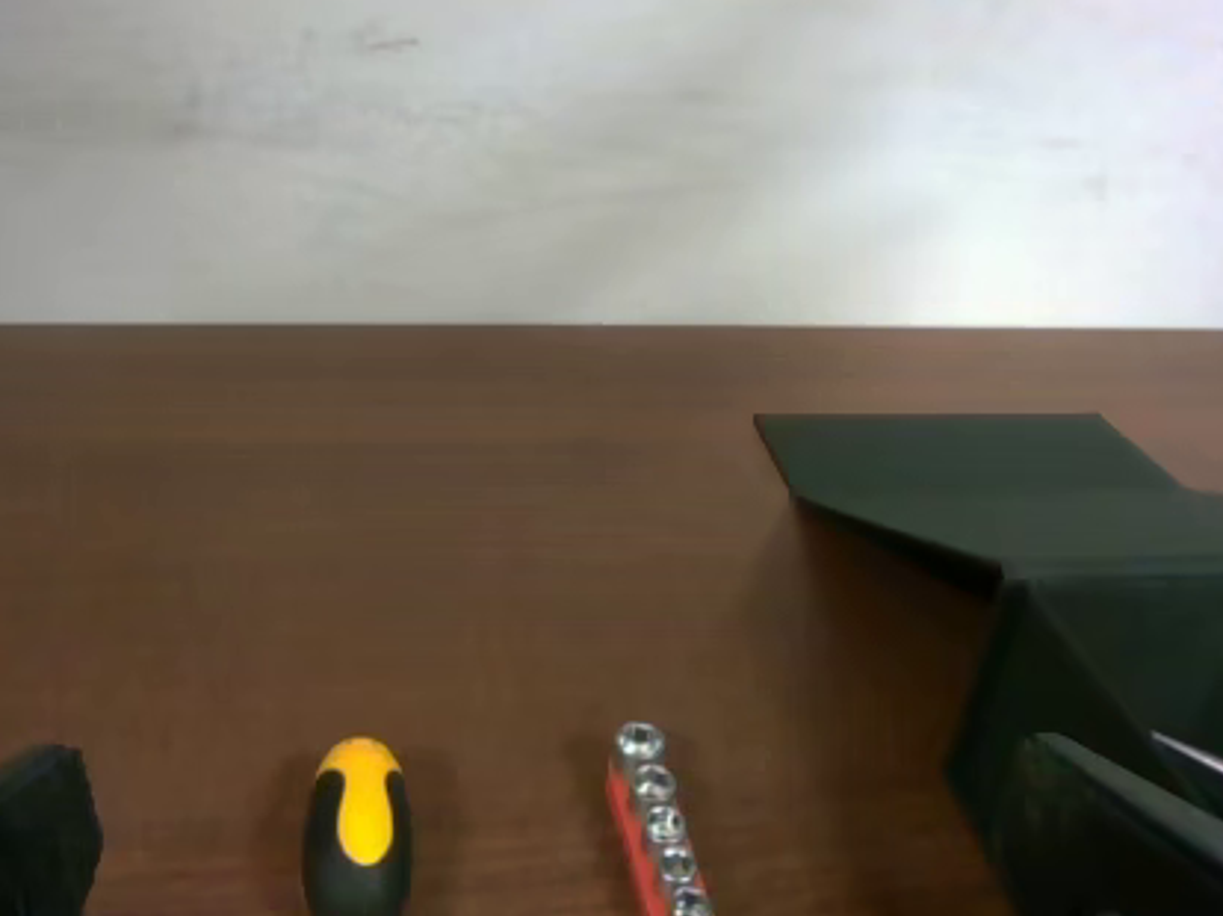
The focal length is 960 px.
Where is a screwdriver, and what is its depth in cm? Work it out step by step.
Position in the image: (358, 837)
Endpoints: (302, 858), (409, 858)
Apparent span = 409 − 302 = 107 px
True span ≈ 2.8 cm
Distance = focal length × true span ÷ apparent span = 960 × 2.8 ÷ 107 = 25.1 cm
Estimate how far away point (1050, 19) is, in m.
0.556
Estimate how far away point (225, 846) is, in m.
0.282
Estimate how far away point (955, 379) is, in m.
0.585
